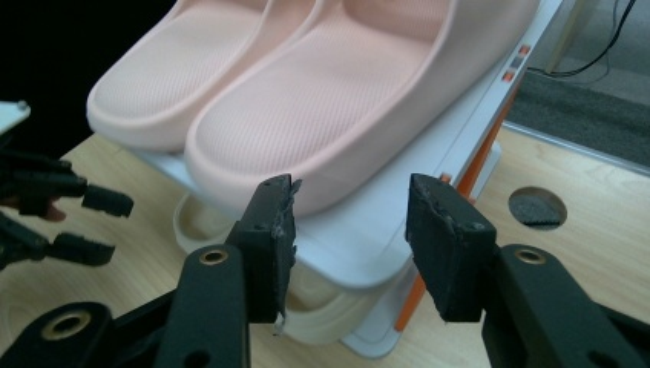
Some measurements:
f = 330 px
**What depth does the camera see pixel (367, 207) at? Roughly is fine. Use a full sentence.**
The estimated depth of pixel (367, 207) from the camera is 15 centimetres.

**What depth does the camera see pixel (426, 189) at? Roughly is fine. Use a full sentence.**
The estimated depth of pixel (426, 189) from the camera is 9 centimetres.

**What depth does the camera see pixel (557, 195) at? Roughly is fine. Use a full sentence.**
The estimated depth of pixel (557, 195) from the camera is 32 centimetres.

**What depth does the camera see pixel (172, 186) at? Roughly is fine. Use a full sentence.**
The estimated depth of pixel (172, 186) from the camera is 41 centimetres.

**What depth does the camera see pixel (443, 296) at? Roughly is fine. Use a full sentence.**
The estimated depth of pixel (443, 296) from the camera is 8 centimetres.

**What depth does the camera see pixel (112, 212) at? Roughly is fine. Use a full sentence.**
The estimated depth of pixel (112, 212) from the camera is 31 centimetres.

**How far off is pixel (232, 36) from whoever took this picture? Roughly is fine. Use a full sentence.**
The camera depth at pixel (232, 36) is 22 centimetres.

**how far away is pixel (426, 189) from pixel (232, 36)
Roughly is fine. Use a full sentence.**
distance from pixel (232, 36) to pixel (426, 189) is roughly 19 centimetres

